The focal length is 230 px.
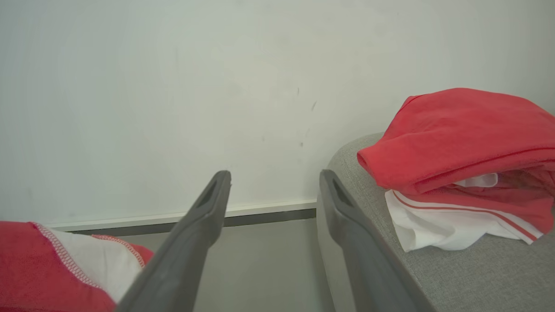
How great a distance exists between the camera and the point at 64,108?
47.9cm

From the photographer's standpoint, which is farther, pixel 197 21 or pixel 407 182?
pixel 197 21

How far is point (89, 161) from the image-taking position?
54.1cm

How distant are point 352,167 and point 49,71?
612 millimetres

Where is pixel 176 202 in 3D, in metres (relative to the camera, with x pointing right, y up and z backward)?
(-0.276, -0.129, -0.608)

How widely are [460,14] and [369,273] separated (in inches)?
21.84

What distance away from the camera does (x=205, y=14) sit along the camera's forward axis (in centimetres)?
40.7

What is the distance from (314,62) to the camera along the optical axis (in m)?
0.45

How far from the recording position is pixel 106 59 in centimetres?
43.7

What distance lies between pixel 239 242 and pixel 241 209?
0.302 feet

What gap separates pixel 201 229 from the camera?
3.22 inches

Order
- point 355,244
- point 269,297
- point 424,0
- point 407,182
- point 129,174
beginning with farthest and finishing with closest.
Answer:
point 129,174
point 269,297
point 424,0
point 407,182
point 355,244

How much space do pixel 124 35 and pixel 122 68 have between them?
0.203ft

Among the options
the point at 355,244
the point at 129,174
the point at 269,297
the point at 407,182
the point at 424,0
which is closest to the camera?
the point at 355,244

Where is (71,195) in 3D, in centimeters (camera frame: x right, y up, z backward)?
(-56.1, -10.6, -58.8)

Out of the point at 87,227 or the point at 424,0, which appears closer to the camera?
the point at 424,0

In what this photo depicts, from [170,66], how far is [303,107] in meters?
0.28

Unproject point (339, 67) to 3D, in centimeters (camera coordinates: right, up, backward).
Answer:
(12.3, 17.6, -45.1)

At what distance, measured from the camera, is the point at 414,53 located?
437mm

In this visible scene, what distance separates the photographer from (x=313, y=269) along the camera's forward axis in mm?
515

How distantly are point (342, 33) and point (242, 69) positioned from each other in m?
0.20

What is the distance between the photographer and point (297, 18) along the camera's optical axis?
41.1 centimetres

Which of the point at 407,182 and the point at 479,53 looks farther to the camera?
the point at 479,53
